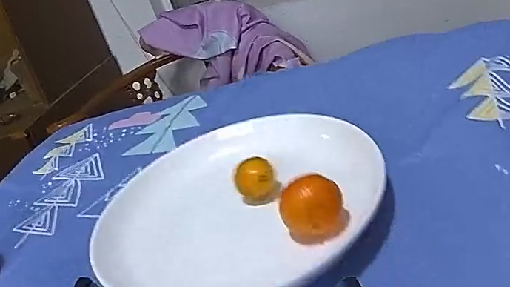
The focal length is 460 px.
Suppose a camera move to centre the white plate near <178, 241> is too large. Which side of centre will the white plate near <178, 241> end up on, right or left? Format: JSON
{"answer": "right"}
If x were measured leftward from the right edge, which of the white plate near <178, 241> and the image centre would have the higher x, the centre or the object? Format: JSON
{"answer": "the object"}
